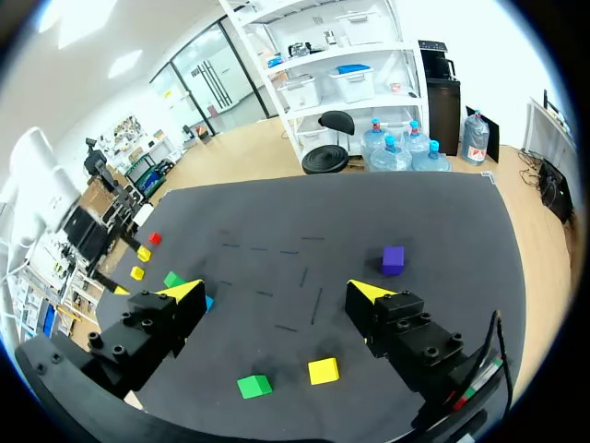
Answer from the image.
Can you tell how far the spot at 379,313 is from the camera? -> 6.6 centimeters
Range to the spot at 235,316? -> 29.2 centimeters
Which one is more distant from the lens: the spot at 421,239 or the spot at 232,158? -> the spot at 232,158
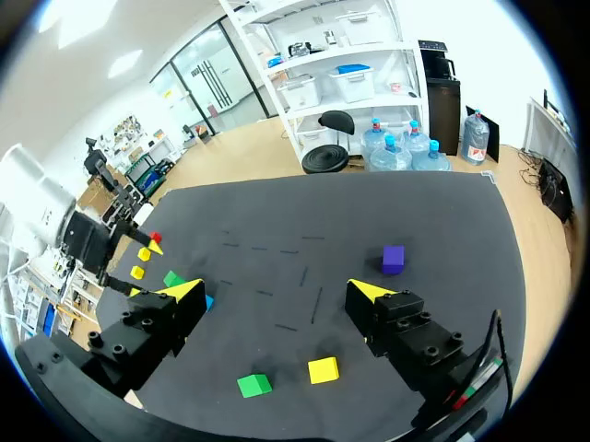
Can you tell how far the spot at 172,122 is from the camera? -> 370.1 centimeters
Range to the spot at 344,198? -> 37.6 centimeters
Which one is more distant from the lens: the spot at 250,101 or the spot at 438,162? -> the spot at 250,101
